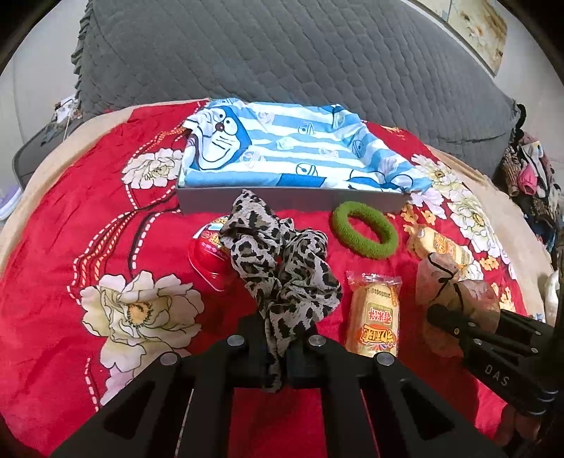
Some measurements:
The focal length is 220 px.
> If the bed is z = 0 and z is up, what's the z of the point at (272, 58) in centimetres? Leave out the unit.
11.2
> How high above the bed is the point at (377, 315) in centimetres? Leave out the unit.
2.2
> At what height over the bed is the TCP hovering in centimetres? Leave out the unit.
4.1
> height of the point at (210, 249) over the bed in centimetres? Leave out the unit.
1.8
